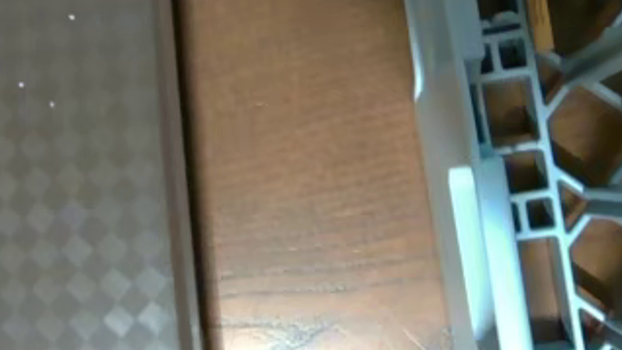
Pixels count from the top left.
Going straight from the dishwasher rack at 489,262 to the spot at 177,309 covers 16.2 cm.
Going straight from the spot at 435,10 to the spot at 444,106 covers 3.1 cm.
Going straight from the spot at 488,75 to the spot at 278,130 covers 9.4 cm.
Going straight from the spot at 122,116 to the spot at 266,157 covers 7.3 cm.
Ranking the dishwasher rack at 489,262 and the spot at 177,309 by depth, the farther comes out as the spot at 177,309.
